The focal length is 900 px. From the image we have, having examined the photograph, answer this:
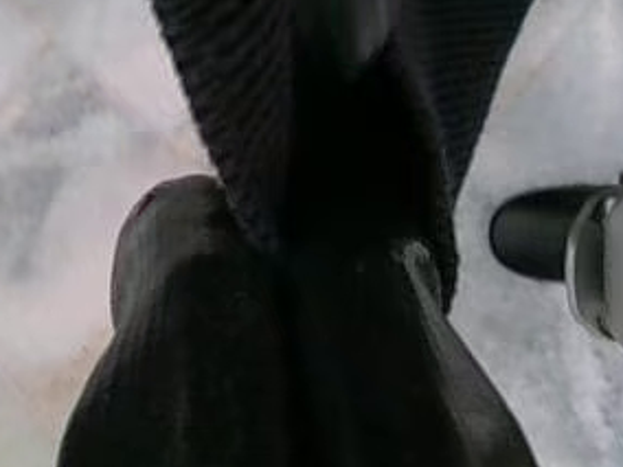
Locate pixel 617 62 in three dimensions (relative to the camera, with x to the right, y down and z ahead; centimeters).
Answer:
(21.1, -12.0, 64.1)

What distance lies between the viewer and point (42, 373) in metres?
0.767

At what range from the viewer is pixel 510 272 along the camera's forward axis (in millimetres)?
669

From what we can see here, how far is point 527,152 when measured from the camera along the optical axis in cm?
65.9

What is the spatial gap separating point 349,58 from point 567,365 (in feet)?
2.048

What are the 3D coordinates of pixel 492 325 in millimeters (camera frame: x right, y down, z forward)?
(130, 66, 676)

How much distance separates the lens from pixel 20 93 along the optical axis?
0.757m

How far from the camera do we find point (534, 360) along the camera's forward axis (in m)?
0.672

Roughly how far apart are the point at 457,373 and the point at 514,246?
1.975 feet

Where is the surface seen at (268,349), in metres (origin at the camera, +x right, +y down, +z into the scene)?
(-0.003, 0.008, 0.065)

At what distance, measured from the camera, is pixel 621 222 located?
326mm

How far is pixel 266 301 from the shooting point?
2.70 inches

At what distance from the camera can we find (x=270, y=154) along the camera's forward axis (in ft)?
0.231

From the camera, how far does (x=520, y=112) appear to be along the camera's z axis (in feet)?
2.157

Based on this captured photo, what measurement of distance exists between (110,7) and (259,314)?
718 mm
